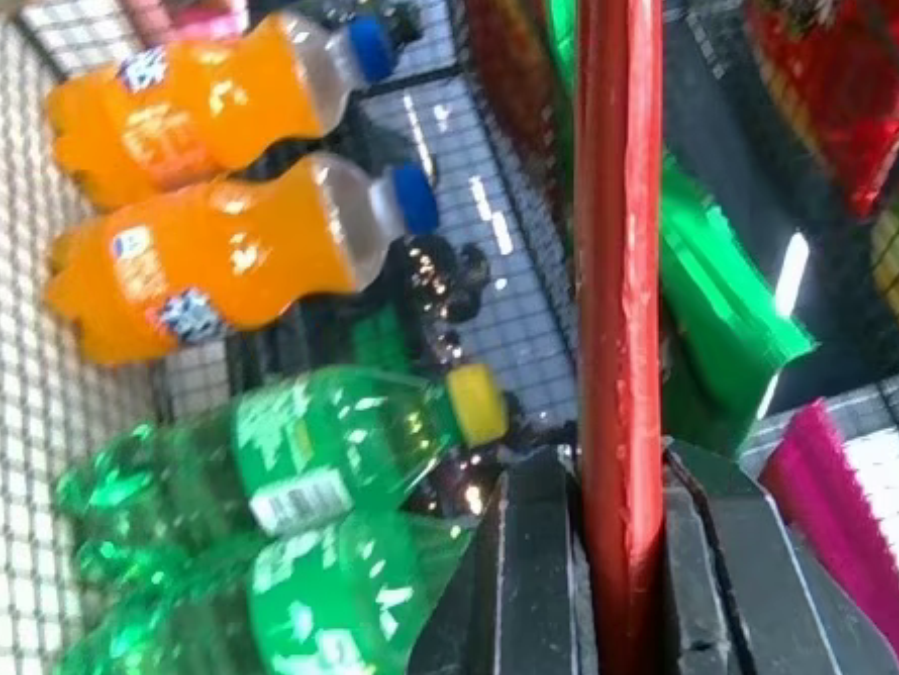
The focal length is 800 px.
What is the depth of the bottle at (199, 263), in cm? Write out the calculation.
Physical size ~ 16.1 cm
Edge pixels: (52, 309), (430, 193)
Size in the image = sqrt((430 - 52)**2 + (309 - 193)**2) = 395 px
Depth = focal length * physical size / size in the image = 800 * 16.1 / 395 = 32.6 cm
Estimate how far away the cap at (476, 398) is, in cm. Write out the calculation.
Physical size ~ 3.0 cm
Edge pixels: (466, 367), (491, 441)
Size in the image = sqrt((491 - 466)**2 + (441 - 367)**2) = 78 px
Depth = focal length * physical size / size in the image = 800 * 3.0 / 78 = 30.8 cm
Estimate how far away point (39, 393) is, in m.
0.292
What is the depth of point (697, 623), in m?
0.065
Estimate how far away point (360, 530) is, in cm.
27.2
